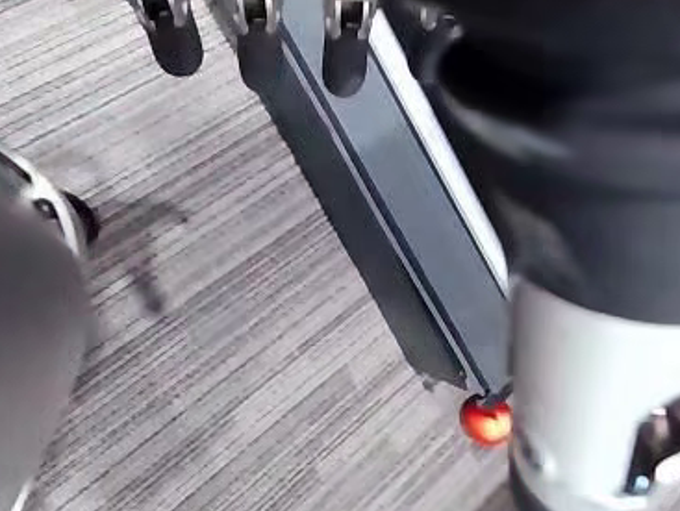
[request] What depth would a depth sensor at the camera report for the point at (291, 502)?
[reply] 0.637 meters
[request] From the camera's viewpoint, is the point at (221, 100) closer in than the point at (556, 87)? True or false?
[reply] False
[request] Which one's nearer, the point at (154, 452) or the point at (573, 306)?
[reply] The point at (573, 306)
